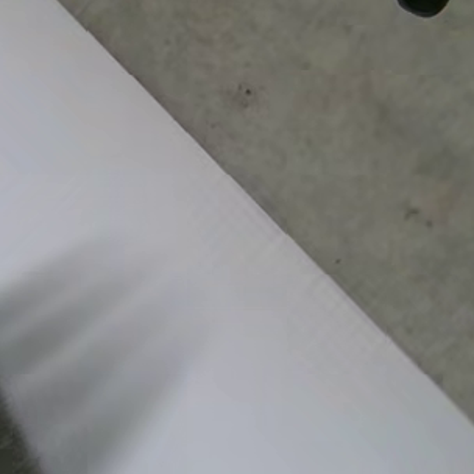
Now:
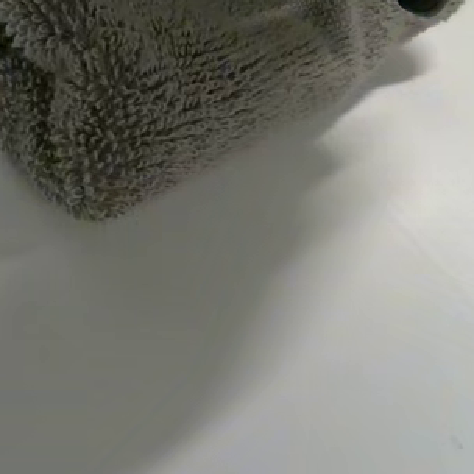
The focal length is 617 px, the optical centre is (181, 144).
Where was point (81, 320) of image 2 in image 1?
out of view
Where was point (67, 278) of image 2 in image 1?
out of view
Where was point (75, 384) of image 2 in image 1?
out of view
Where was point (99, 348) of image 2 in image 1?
out of view
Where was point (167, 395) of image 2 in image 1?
out of view
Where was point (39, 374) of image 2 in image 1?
out of view
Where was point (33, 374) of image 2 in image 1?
out of view
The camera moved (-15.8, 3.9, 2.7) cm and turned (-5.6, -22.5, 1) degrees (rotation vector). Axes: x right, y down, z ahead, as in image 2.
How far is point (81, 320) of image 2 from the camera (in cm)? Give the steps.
Same point in image 1: out of view, so can't triangulate
Estimated depth ≈ 22.0 cm
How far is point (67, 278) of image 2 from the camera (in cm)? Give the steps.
Same point in image 1: out of view, so can't triangulate
Estimated depth ≈ 22.7 cm
